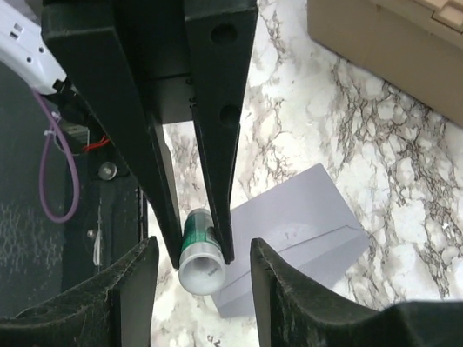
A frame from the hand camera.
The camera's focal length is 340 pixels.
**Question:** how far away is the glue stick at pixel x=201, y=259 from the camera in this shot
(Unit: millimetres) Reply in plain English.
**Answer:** The z-distance from the camera to the glue stick at pixel x=201, y=259 is 142 mm.

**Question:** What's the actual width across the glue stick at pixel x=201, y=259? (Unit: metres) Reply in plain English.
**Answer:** To grasp the glue stick at pixel x=201, y=259, the gripper must open about 0.017 m.

